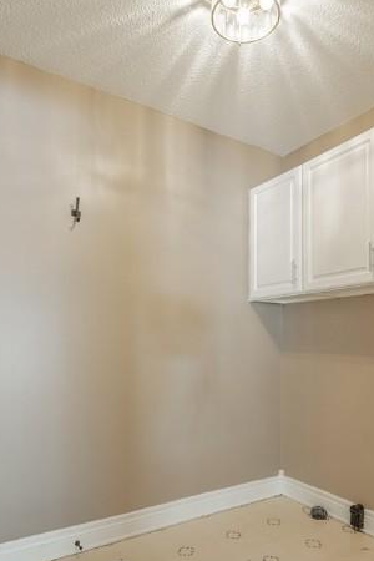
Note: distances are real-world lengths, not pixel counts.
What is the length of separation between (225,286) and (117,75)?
132 cm

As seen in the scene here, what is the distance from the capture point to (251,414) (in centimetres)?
264

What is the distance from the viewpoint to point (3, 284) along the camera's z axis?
6.42ft

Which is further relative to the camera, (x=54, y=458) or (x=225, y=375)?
(x=225, y=375)

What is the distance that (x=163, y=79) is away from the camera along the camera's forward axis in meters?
2.25

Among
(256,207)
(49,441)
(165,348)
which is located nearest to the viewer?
(49,441)

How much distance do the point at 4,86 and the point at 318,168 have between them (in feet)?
5.47

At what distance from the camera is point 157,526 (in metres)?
2.15

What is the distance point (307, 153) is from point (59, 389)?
7.29 feet

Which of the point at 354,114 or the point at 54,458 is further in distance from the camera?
the point at 354,114

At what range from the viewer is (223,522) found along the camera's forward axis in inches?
87.3

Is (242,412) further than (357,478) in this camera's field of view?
Yes

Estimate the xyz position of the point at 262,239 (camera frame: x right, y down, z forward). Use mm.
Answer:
(509, -250, 2700)

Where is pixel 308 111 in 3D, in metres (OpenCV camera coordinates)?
(0.72, -0.97, 2.48)

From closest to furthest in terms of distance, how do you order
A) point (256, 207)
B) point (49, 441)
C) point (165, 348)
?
1. point (49, 441)
2. point (165, 348)
3. point (256, 207)

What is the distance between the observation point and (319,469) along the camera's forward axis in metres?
2.41

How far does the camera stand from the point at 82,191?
223 centimetres

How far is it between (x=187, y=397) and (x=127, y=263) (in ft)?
2.92

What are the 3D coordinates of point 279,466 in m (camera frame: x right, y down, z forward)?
(0.67, 1.36, 2.69)

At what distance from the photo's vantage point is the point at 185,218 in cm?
257

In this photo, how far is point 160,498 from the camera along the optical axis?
221cm

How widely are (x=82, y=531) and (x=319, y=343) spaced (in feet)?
5.90

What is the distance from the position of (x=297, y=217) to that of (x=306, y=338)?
0.81 metres
